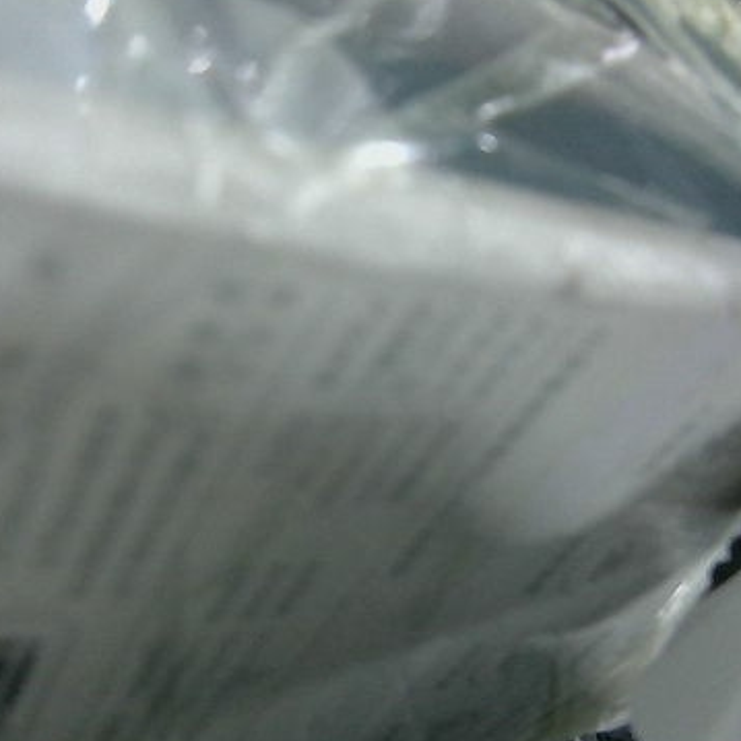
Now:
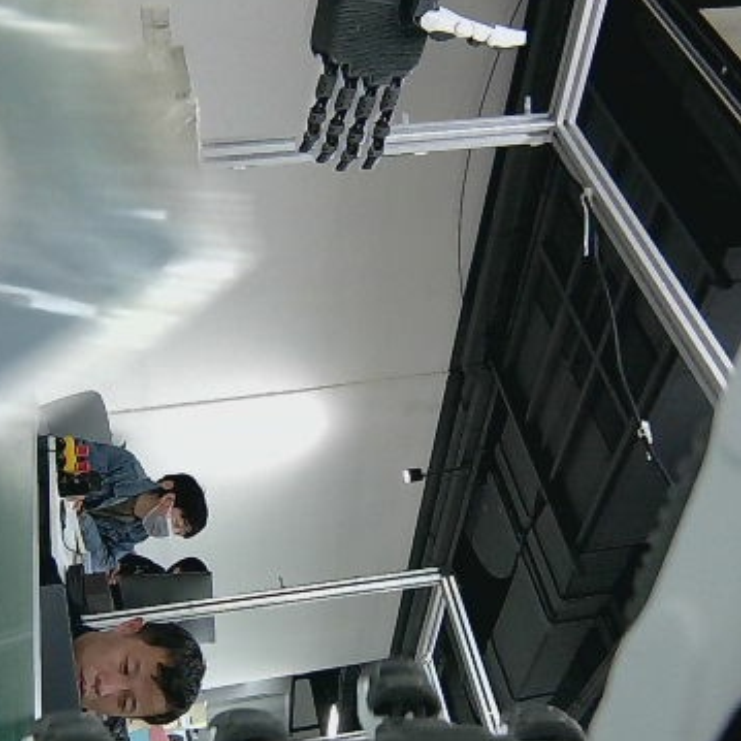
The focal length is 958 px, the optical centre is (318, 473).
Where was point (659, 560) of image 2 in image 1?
on the gripper
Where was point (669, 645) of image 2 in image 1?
on the gripper
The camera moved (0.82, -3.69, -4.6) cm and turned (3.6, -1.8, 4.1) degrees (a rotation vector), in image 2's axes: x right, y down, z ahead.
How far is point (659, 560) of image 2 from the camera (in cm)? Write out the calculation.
In image 1: it moves with the camera, so can't triangulate
Depth ≈ 8.5 cm
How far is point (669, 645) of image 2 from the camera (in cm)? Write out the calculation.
In image 1: it moves with the camera, so can't triangulate
Depth ≈ 8.0 cm
